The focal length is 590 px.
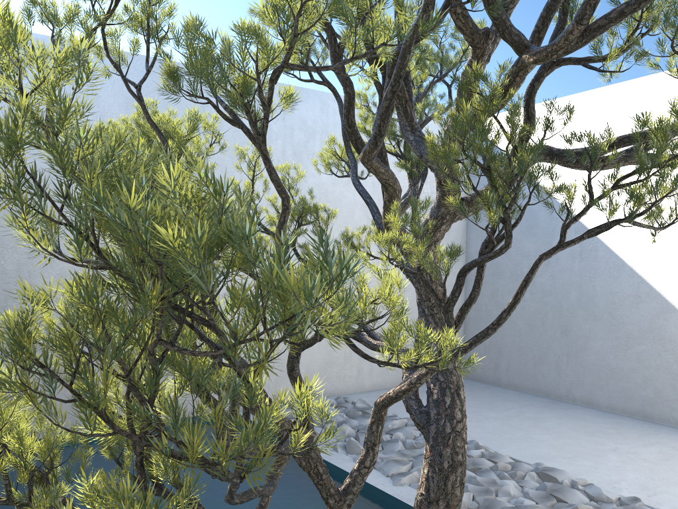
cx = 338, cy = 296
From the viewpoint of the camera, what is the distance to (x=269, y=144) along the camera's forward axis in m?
4.93

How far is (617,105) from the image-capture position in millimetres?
4868

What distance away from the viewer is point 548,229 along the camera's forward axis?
214 inches

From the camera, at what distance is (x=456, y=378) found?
2.16 meters

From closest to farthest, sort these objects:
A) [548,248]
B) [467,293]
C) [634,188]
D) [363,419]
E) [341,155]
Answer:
[634,188], [341,155], [363,419], [548,248], [467,293]

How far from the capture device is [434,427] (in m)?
2.11

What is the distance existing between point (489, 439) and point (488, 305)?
216 cm

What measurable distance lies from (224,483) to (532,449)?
2058 mm

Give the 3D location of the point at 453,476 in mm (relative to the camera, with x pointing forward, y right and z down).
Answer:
(2066, 405, 634)

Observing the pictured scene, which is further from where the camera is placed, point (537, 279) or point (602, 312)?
point (537, 279)

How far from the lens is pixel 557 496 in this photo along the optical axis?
3098 millimetres

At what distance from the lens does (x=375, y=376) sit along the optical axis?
18.7 feet

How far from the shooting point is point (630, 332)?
15.8ft

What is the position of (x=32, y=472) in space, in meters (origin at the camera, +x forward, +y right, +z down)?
(1.33, -0.69, 0.40)

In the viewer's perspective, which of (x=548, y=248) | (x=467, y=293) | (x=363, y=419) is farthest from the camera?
(x=467, y=293)

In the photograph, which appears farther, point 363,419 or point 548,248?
point 548,248

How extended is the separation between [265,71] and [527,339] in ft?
16.7

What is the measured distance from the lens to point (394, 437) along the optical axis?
4146mm

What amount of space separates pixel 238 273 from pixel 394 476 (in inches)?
121

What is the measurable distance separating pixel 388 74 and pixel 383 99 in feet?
0.20

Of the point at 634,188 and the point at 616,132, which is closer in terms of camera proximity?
the point at 634,188

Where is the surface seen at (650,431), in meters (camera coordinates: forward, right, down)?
(4.42, 2.35, 1.02)

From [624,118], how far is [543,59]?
4.04 metres
